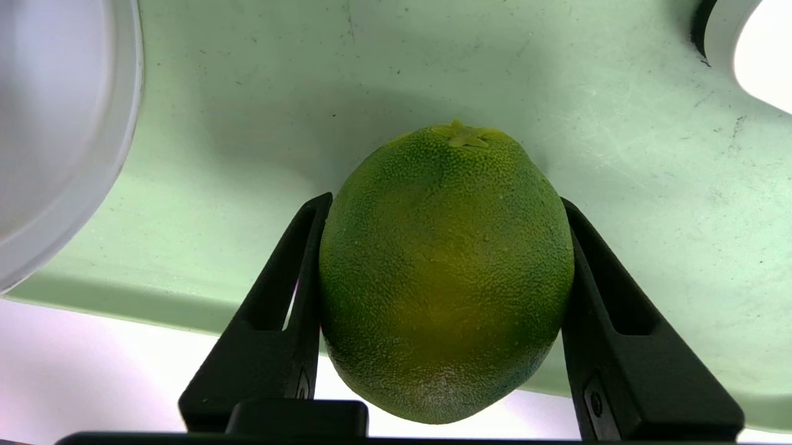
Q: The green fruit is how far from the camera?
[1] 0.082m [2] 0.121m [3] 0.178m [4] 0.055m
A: 1
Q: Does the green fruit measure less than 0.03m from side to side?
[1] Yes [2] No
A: 2
